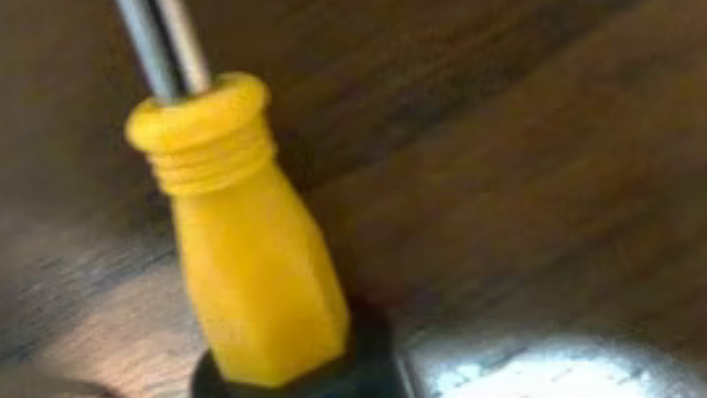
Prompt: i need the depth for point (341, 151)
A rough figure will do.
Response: 8 cm

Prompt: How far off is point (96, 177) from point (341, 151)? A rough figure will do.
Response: 2 cm

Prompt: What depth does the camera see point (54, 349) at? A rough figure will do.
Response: 9 cm

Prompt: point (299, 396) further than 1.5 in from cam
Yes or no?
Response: yes

